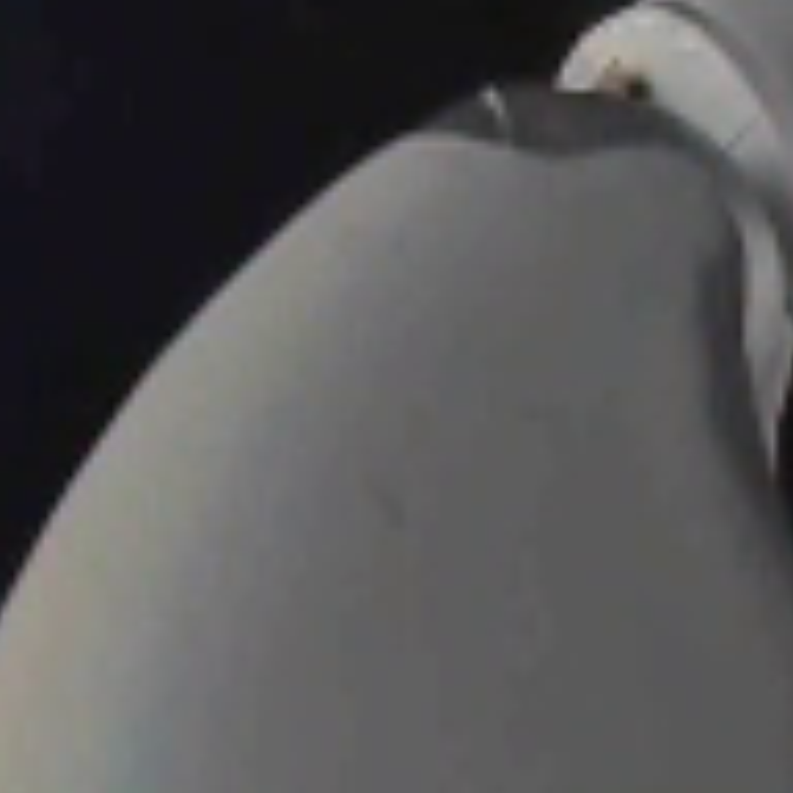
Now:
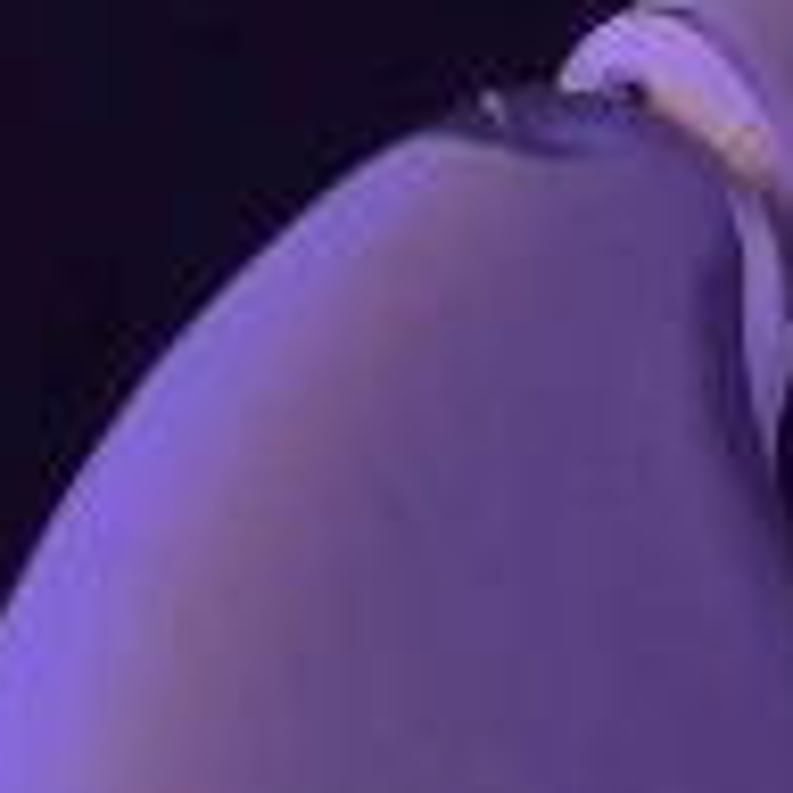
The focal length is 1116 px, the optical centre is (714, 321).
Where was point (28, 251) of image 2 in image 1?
[46, 293]
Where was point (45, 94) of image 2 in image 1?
[62, 132]
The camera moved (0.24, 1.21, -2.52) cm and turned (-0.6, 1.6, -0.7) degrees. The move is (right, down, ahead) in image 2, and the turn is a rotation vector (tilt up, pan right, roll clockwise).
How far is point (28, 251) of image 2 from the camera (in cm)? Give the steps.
Same point in image 1: (46, 293)
Lens distortion: too large to triangulate
Depth by eye: about 77.9 cm
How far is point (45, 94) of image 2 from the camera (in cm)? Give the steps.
Same point in image 1: (62, 132)
Lens distortion: too large to triangulate
Depth by eye: about 82.2 cm
